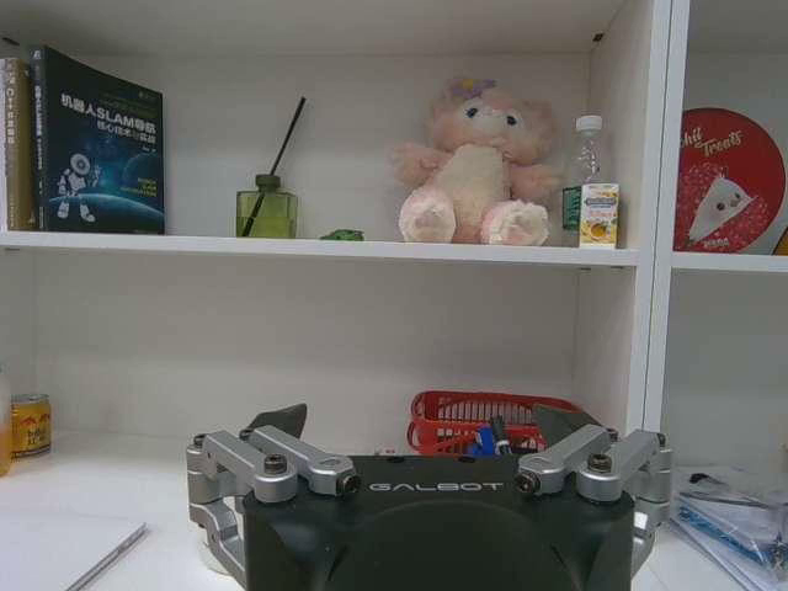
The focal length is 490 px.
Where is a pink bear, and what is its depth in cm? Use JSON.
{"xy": [480, 185], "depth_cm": 67.0}
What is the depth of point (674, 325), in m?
0.779
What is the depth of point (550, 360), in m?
0.799
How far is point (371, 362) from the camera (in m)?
0.825
